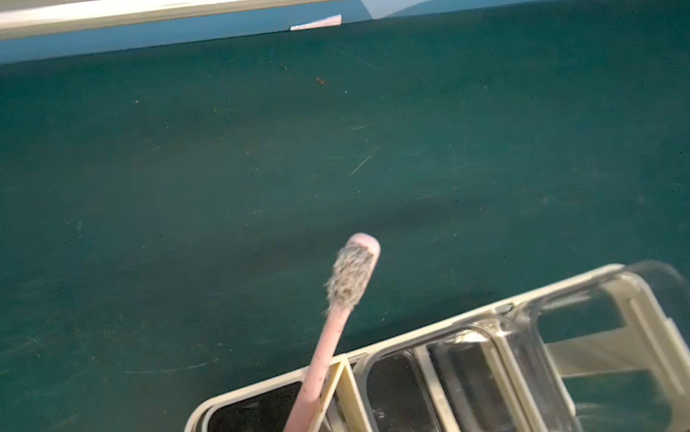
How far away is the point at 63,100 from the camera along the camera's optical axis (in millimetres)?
288

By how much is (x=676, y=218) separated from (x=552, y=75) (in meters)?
0.14

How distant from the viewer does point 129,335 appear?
239 mm

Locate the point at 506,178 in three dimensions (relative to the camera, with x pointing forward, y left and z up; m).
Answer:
(0.360, -0.118, 0.024)

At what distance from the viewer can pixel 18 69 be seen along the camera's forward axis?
0.29 metres

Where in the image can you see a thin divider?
[331,383]

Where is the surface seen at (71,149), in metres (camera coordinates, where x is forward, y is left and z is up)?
(0.275, 0.208, 0.048)

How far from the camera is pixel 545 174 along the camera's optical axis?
0.37 meters

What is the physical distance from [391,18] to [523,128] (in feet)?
0.46

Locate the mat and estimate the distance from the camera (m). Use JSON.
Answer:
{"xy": [52, 240], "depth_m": 0.247}

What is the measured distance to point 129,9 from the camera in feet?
0.83

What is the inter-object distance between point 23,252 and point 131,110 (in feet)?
0.42

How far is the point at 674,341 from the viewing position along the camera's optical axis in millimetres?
219

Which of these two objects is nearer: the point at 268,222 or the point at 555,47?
the point at 268,222

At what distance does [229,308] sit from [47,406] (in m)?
0.13

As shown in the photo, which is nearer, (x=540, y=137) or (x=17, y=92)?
(x=17, y=92)

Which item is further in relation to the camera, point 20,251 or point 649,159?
point 649,159

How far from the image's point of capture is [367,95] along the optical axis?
0.36 metres

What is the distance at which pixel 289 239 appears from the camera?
0.29 metres
